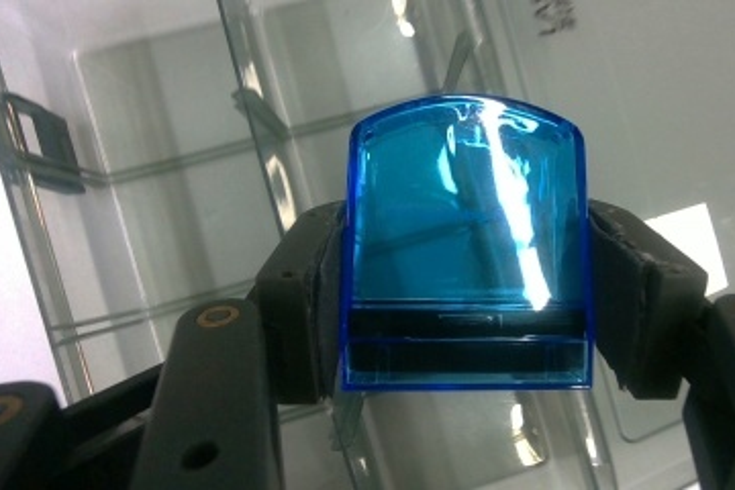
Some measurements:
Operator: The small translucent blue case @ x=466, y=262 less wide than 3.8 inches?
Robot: Yes.
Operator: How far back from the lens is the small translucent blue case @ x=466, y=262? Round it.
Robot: 0.09 meters.
